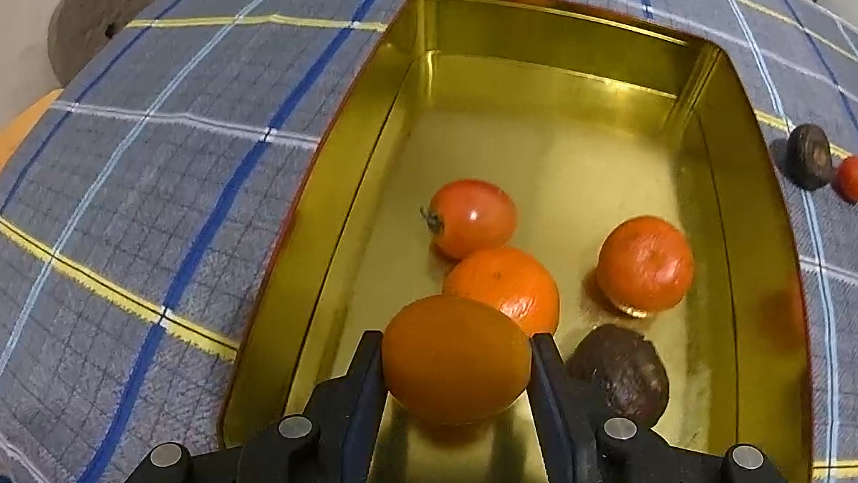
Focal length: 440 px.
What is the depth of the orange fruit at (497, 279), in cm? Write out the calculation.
Real size ≈ 3.7 cm
Opposite edges: (461, 261), (559, 310)
Size in the image = √((559 − 461)² + (310 − 261)²) = 110 px
Distance = focal length × real size ÷ size in the image = 440 × 3.7 ÷ 110 = 14.8 cm
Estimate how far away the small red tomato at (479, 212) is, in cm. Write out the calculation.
Real size ≈ 3.3 cm
Opposite edges: (429, 229), (512, 202)
Size in the image = √((512 − 429)² + (229 − 202)²) = 87 px
Distance = focal length × real size ÷ size in the image = 440 × 3.3 ÷ 87 = 16.7 cm
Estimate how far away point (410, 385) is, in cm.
10.2
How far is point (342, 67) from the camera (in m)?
0.247
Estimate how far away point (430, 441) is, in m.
0.140
